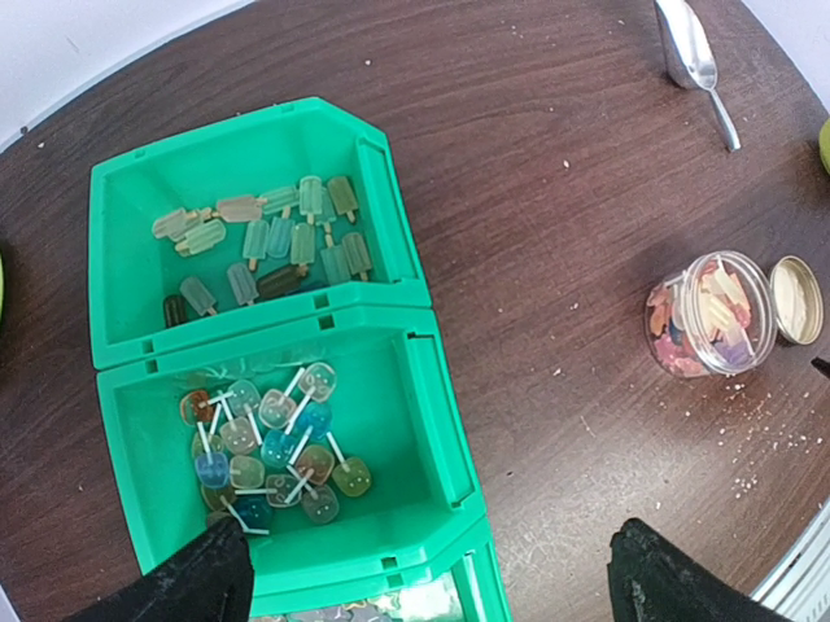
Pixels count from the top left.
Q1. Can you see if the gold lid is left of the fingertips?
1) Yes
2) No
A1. 2)

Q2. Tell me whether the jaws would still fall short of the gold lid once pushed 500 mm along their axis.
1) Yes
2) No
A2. 2)

